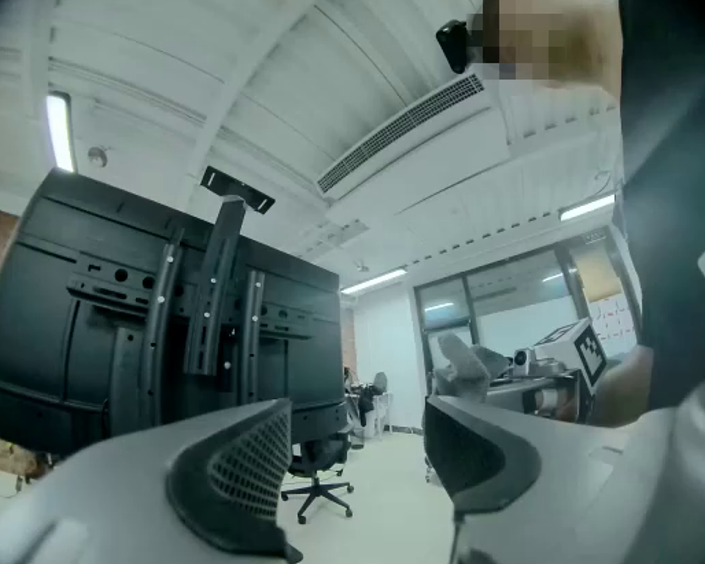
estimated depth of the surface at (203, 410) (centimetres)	39
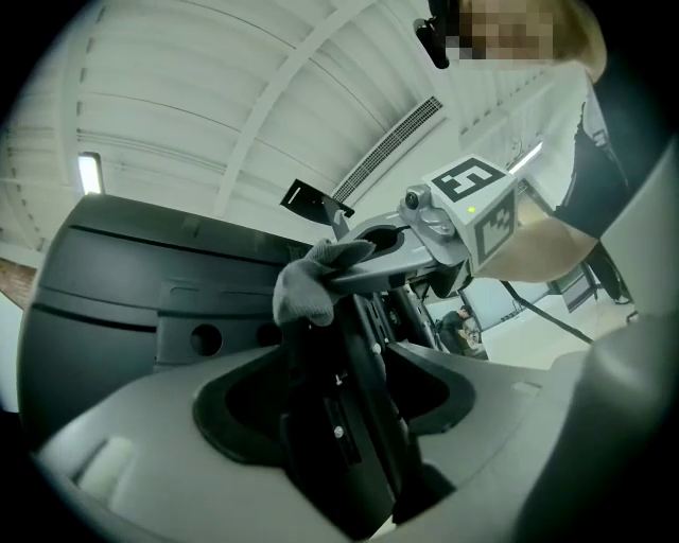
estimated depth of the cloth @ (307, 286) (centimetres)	13
